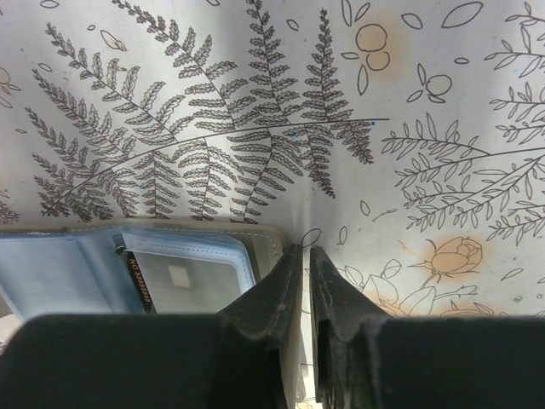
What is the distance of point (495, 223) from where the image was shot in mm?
121

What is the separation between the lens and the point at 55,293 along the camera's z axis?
189 millimetres

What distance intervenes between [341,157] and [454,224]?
0.05 m

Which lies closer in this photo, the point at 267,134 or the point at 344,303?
the point at 344,303

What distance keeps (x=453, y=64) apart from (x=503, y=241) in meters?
0.07

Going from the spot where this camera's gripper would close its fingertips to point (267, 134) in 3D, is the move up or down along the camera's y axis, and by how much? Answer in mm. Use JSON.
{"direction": "up", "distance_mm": 45}

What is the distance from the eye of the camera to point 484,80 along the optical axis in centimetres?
10.1

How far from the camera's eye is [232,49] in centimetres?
11.9

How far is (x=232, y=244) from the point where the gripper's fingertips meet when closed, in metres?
0.03

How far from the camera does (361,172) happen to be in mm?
127

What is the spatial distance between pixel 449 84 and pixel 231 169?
80 mm

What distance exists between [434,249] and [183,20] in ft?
0.38

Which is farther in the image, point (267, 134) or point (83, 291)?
point (83, 291)

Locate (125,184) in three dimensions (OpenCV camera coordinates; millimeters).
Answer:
(-61, -8, 161)

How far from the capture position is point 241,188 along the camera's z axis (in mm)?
145

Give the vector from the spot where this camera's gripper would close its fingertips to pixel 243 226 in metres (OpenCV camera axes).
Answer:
(-0.025, -0.011, 0.005)

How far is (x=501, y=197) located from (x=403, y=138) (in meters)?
0.04

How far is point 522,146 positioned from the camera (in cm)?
10.6

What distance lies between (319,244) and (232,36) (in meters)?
0.08

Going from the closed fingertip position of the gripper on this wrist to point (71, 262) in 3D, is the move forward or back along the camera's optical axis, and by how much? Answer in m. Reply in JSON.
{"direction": "forward", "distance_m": 0.028}

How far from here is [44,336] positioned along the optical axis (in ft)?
0.11

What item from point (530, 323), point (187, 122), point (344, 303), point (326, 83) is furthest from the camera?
point (187, 122)

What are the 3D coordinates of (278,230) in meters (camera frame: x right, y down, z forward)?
(0.003, 0.011, 0.150)

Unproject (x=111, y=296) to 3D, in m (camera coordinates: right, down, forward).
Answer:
(-0.075, 0.043, 0.180)

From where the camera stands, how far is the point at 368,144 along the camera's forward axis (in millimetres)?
121

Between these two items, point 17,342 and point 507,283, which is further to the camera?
point 507,283

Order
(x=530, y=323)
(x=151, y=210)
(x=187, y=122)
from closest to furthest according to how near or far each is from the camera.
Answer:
(x=530, y=323), (x=187, y=122), (x=151, y=210)
